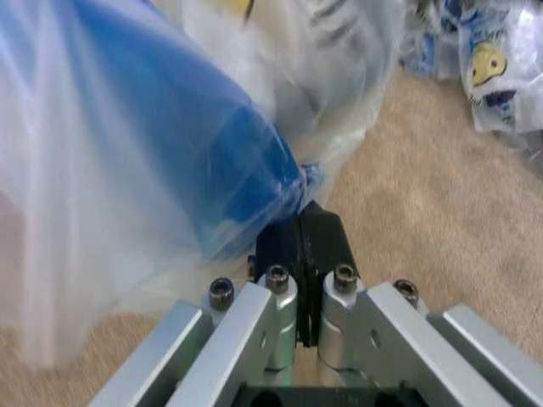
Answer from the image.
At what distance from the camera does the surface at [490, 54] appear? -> The surface at [490, 54] sits about 59.2cm away.
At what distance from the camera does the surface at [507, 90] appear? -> The surface at [507, 90] sits about 60.8cm away.
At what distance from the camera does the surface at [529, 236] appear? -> The surface at [529, 236] sits about 56.0cm away.
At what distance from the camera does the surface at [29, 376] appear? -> The surface at [29, 376] sits about 34.6cm away.
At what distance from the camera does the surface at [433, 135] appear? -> The surface at [433, 135] sits about 62.7cm away.
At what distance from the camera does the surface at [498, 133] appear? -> The surface at [498, 133] sits about 67.1cm away.
